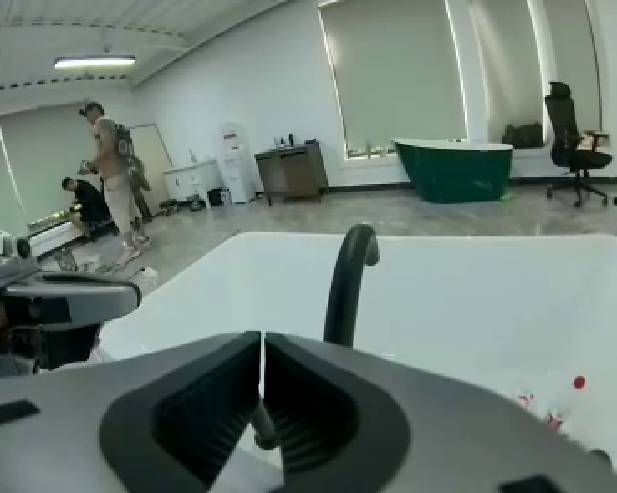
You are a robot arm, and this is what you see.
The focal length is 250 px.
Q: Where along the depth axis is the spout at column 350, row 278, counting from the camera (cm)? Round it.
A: Approximately 21 cm
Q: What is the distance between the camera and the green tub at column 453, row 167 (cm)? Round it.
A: Approximately 237 cm
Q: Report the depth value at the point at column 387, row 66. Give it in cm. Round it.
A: Approximately 271 cm
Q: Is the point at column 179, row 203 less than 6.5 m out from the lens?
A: Yes
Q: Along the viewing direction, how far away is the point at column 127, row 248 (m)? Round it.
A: Approximately 2.58 m
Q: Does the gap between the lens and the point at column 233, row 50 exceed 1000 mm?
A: Yes
